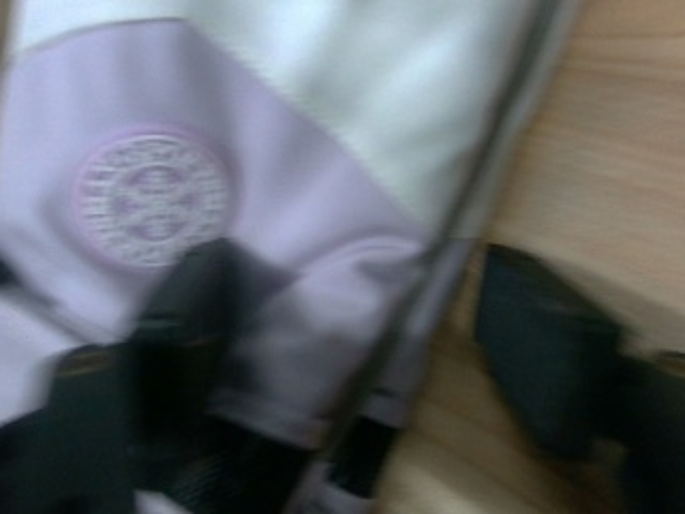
> camera to the round badge at (153, 198) distance pls
In cm, please.
10.3 cm.
> Is the distance from the camera to the surface at (559, 442) smaller than the distance from the camera to the surface at (574, 48)?
Yes.
> distance the surface at (666, 172) and the round badge at (153, 198)
In cm, please.
11.5 cm.
> Now find how far the surface at (454, 161) is from the surface at (645, 153). In cm, please.
4.7 cm.
